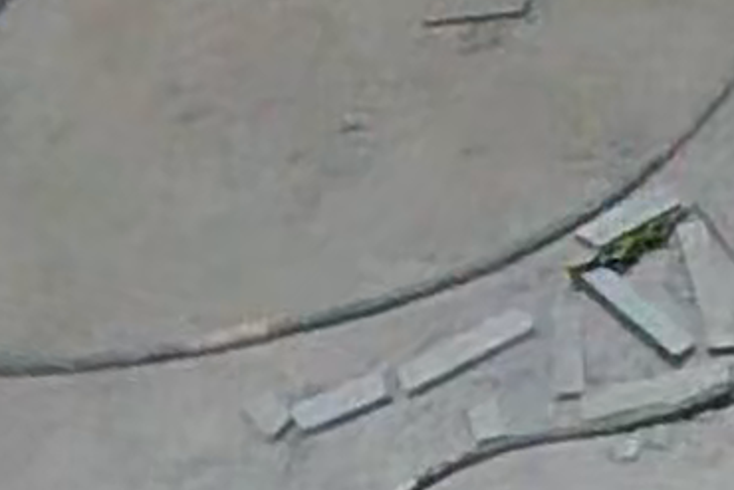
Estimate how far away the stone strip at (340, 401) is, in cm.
85.7
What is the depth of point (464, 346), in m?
0.87
